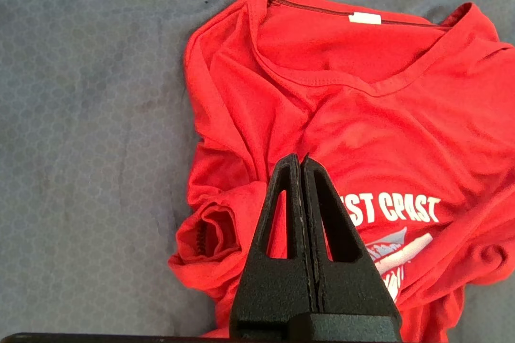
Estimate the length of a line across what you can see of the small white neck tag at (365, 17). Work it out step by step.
True size ≈ 2.8 cm
Opposite edges: (348, 16), (381, 19)
Size in the image = √((381 - 348)² + (19 - 16)²) = 33 px
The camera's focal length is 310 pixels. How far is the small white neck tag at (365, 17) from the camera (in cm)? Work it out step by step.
Distance from the camera = focal length × true size / size in the image = 310 × 2.8 / 33 = 26.3 cm
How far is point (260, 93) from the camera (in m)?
0.226
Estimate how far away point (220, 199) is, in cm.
18.2
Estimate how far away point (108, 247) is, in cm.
19.9
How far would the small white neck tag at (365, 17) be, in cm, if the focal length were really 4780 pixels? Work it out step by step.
Distance from the camera = focal length × true size / size in the image = 4780 × 2.8 / 33 = 405.6 cm
